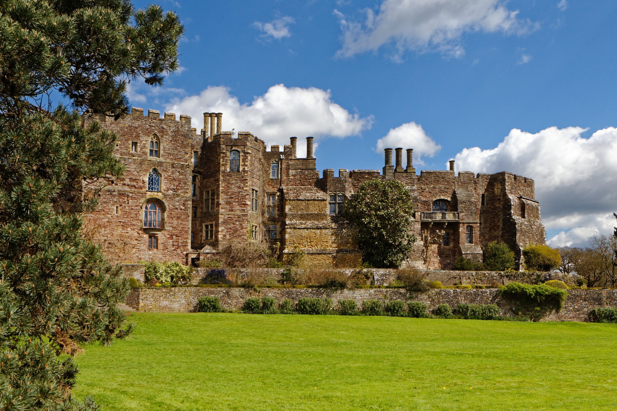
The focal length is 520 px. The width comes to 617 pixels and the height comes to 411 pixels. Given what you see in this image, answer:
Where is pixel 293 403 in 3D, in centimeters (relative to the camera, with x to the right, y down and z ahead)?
(-34, 454, 1193)

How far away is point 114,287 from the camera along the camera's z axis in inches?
327

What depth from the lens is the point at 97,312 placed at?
8008 millimetres

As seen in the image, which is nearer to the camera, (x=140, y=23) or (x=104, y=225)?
(x=140, y=23)

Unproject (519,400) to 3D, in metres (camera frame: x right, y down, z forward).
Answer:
(4.92, 4.55, 12.17)

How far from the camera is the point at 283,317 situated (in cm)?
2777

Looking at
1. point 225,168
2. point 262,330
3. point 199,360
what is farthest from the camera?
point 225,168

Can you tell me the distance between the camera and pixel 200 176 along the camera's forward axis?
40281mm

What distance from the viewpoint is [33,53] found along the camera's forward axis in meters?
7.61

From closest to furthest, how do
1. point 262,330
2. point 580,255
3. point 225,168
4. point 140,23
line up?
point 140,23, point 262,330, point 225,168, point 580,255

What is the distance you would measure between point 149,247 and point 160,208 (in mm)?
2809

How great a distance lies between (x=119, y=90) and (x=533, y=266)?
4032cm

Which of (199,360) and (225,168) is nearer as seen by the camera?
(199,360)

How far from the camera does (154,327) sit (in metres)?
23.5

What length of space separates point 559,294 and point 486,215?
50.2 ft

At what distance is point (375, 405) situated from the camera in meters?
11.8

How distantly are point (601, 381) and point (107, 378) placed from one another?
526 inches

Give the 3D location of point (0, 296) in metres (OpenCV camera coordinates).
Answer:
(-3.97, 1.18, 6.73)

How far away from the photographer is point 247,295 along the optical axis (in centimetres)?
3048

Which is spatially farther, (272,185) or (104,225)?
(272,185)

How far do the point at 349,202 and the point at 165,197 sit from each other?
46.8ft

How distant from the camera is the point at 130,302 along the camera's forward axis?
2903cm

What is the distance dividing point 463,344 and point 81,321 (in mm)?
16977
